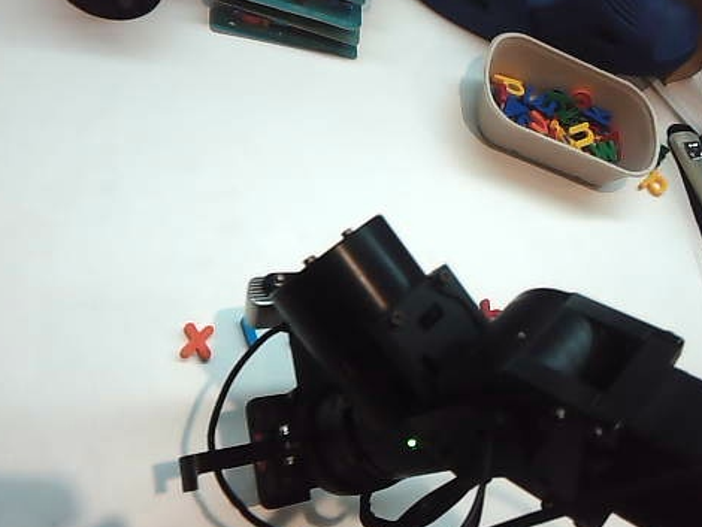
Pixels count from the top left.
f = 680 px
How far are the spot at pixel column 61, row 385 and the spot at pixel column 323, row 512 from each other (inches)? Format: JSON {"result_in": 7.3}
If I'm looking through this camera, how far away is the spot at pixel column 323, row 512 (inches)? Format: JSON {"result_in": 17.8}
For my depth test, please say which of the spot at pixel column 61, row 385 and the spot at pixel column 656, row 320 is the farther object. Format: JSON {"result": "spot at pixel column 656, row 320"}
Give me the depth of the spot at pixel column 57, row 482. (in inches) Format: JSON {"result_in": 16.3}
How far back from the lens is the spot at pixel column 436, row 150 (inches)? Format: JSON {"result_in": 24.2}
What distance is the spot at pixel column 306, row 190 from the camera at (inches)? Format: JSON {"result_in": 21.8}
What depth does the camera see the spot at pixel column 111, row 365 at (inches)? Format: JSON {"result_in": 17.8}
